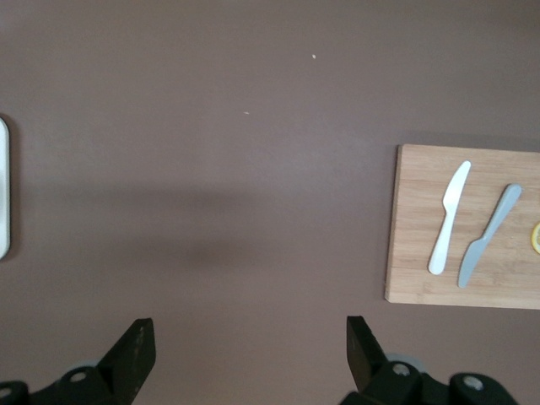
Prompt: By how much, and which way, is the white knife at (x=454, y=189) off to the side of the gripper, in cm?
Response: Just about 28.1 centimetres right.

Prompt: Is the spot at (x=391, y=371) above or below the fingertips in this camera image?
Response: In the camera image, the spot at (x=391, y=371) is below the fingertips.

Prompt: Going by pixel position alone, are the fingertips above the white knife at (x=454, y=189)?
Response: No.

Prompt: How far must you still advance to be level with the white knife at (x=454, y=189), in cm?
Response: 31.6 centimetres from the fingertips.

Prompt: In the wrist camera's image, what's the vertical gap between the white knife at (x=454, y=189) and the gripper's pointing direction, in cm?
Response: Should be 4.4 centimetres up.

